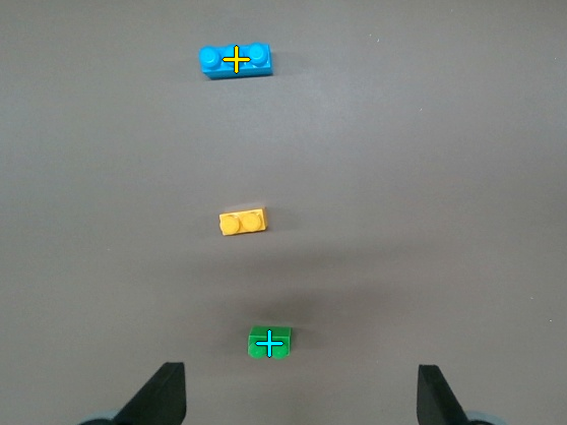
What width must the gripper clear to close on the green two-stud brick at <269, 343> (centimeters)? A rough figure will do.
It's about 4 cm across.
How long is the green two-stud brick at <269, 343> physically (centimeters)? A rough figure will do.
I'd put the green two-stud brick at <269, 343> at 6 cm.
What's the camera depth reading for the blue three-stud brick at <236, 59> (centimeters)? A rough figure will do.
Roughly 52 cm from the viewpoint.
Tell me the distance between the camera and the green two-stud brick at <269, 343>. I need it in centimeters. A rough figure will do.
About 60 cm from the camera.
